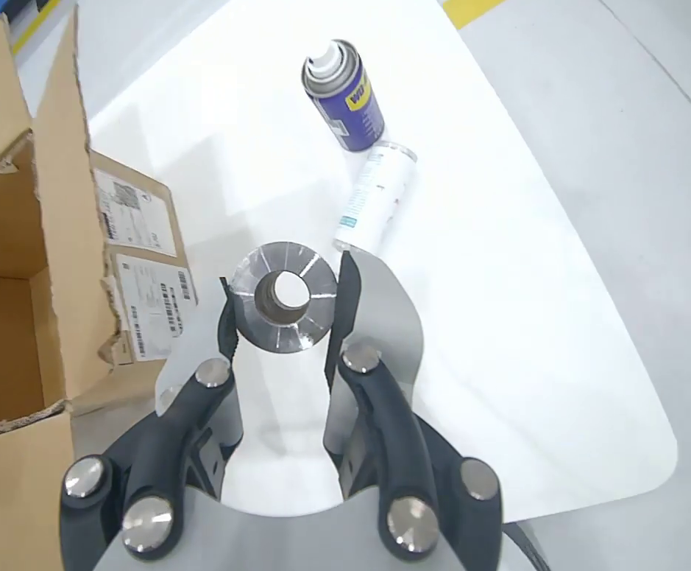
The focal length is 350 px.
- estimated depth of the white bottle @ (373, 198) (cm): 28.5
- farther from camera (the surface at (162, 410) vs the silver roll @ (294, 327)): silver roll @ (294, 327)
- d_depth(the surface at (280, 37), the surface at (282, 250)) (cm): 25.6
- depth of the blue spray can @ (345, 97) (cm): 24.9
